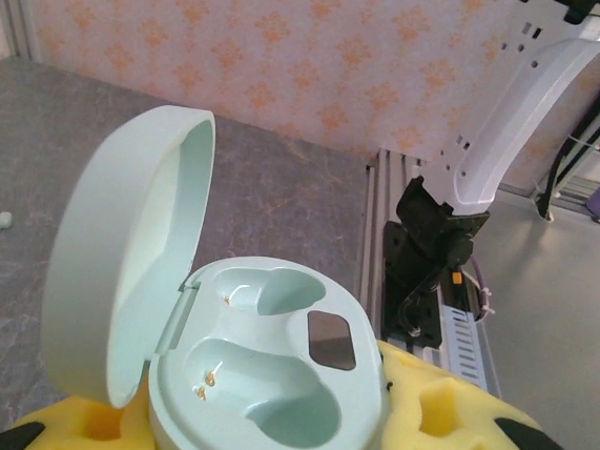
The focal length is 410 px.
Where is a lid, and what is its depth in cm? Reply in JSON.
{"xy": [127, 238], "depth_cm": 5.3}
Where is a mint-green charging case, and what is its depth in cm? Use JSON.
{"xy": [242, 399], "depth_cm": 7.2}
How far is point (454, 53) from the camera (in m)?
0.65
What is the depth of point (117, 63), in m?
0.80
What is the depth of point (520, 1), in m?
0.33
